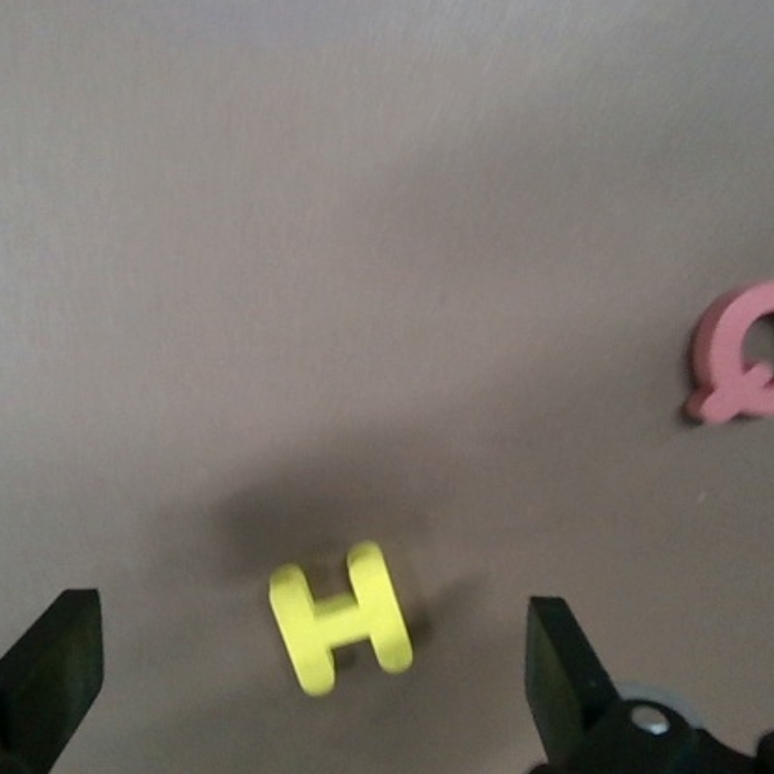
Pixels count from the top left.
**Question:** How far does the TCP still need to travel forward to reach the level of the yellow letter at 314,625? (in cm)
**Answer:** 0.9 cm.

